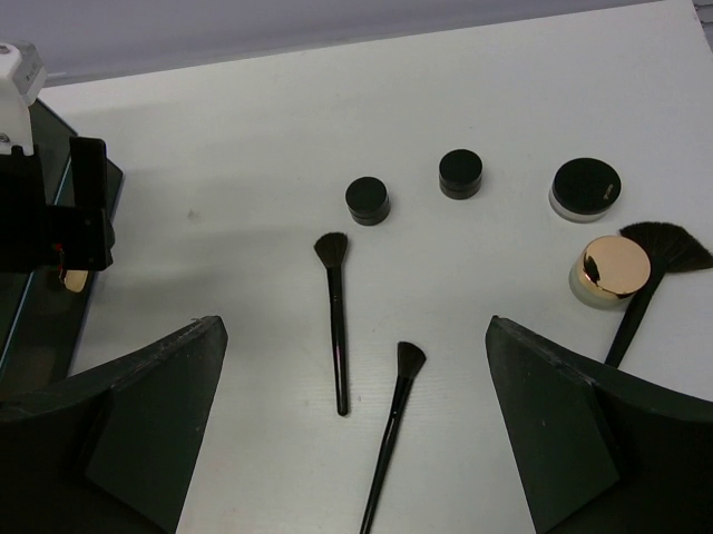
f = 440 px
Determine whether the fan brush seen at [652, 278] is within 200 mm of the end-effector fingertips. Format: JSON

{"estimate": false}

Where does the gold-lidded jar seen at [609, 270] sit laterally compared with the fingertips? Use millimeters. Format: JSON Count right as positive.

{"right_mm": 220}

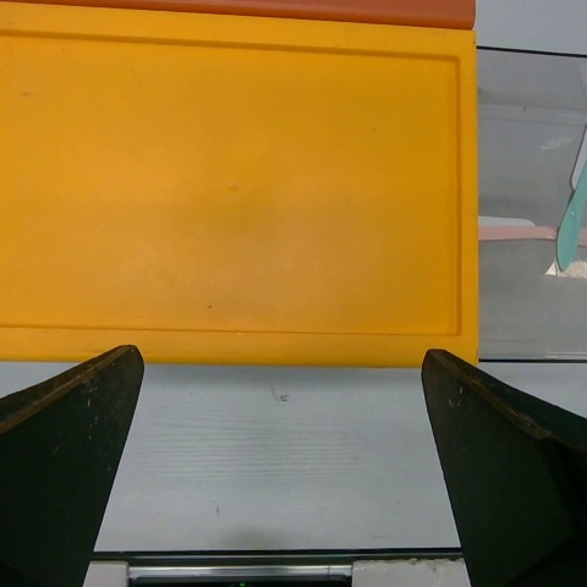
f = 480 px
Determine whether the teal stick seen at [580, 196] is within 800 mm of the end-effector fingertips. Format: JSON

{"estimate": true}

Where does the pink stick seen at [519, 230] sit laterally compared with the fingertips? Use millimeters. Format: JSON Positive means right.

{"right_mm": 218}

